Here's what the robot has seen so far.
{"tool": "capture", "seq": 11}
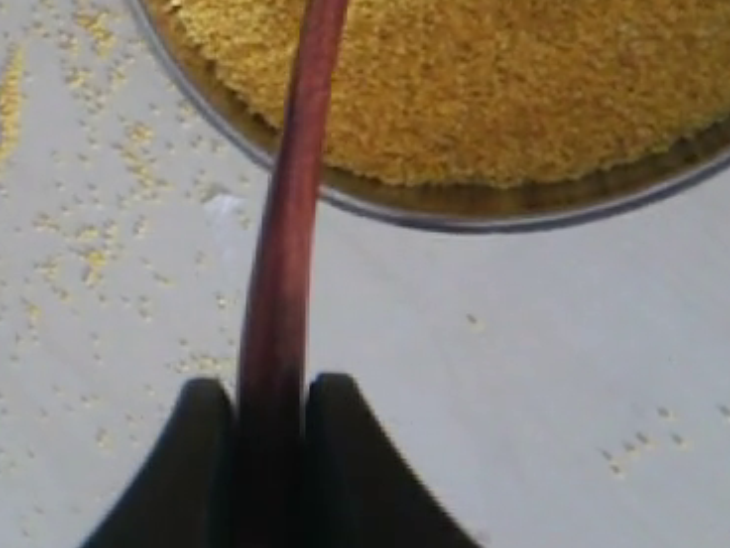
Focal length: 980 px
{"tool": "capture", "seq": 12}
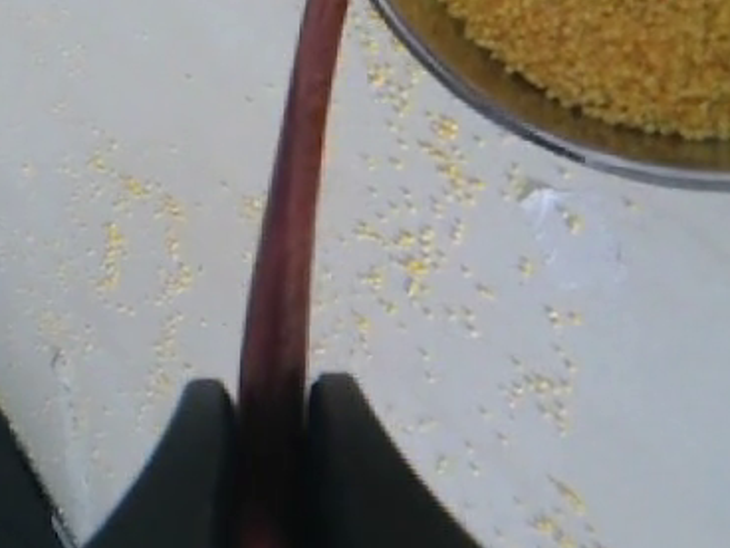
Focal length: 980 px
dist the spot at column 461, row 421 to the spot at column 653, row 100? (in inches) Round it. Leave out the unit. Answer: 5
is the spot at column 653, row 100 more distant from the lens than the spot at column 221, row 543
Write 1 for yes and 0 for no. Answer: 1
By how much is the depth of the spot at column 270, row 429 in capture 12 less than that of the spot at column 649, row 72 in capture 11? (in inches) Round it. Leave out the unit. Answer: 2
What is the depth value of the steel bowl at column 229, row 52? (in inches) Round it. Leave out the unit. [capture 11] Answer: 7
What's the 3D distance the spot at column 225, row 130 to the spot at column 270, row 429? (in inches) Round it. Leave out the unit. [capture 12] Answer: 8
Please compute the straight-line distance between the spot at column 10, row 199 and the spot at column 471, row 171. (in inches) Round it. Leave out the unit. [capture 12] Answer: 11
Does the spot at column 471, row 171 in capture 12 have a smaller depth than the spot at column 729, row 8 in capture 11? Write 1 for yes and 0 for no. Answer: 0
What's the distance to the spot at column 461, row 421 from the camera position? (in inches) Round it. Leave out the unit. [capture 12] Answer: 10
